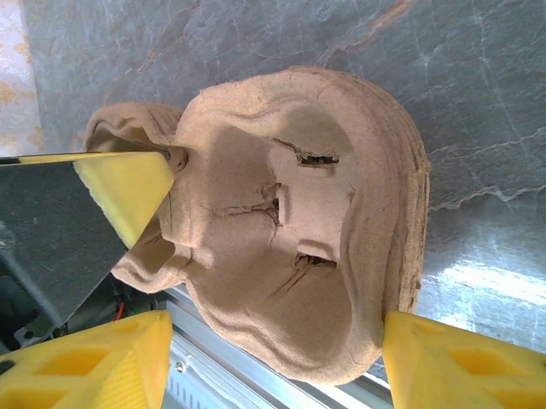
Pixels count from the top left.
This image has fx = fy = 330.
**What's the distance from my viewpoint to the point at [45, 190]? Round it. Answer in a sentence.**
The depth at the point at [45, 190] is 0.11 metres.

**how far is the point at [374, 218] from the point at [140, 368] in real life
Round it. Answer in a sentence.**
A string stretched from the point at [140, 368] to the point at [374, 218] would measure 0.07 metres.

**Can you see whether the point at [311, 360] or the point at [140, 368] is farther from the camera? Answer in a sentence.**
Depth comparison of the point at [311, 360] and the point at [140, 368]: the farther is the point at [311, 360].

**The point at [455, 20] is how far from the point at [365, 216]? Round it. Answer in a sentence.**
The point at [365, 216] and the point at [455, 20] sit about 0.09 metres from each other.

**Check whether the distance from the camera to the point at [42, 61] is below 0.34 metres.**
no

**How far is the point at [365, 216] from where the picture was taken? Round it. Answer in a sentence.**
Looking through the camera, the point at [365, 216] is about 0.09 metres away.

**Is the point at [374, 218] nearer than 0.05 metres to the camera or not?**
no

